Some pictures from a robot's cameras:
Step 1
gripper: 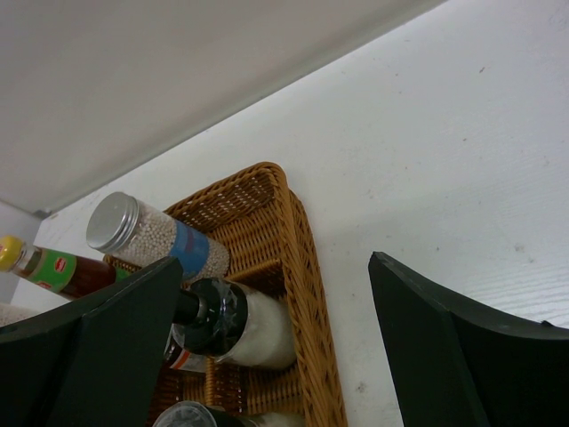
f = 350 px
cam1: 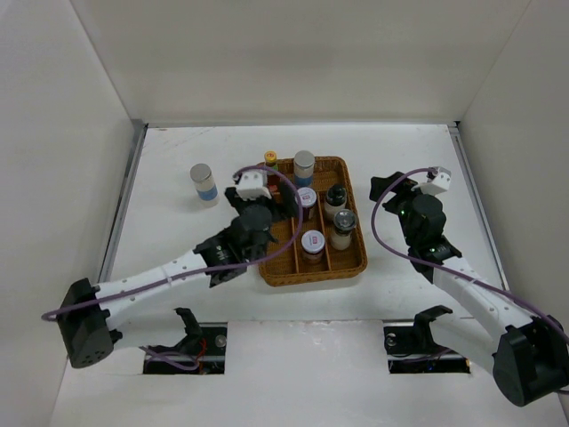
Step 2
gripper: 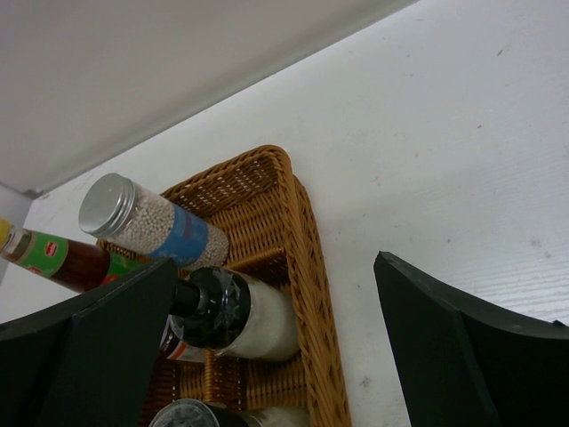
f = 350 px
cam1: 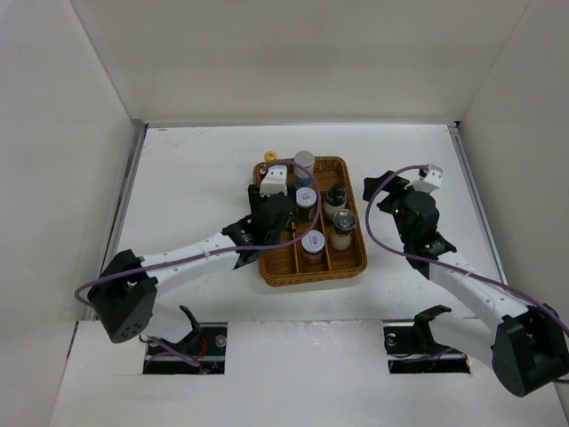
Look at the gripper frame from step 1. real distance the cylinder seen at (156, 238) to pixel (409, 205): 9.7 inches
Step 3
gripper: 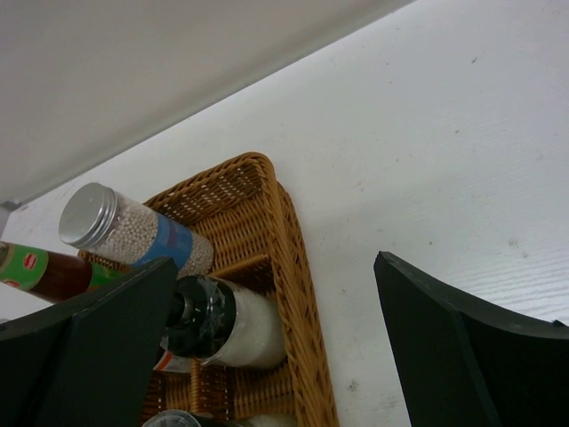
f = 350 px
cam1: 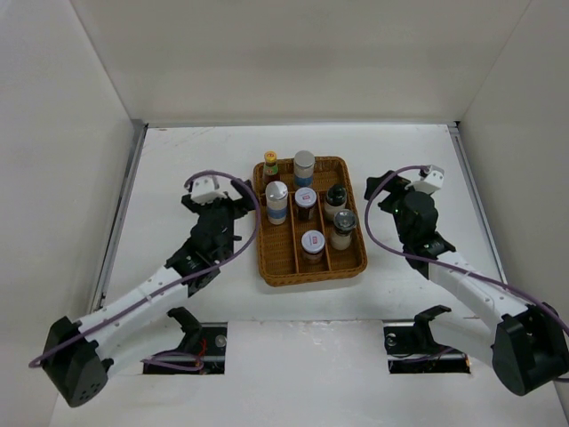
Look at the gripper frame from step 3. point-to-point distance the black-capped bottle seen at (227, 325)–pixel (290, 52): 16.9 inches
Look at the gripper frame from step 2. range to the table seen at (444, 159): 13.0 inches
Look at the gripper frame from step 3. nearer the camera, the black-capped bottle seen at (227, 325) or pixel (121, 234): the black-capped bottle seen at (227, 325)
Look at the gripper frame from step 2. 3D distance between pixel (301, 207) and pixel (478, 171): 6.4 inches
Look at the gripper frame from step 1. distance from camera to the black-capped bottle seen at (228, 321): 9.9 inches
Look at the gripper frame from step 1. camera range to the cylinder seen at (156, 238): 13.1 inches
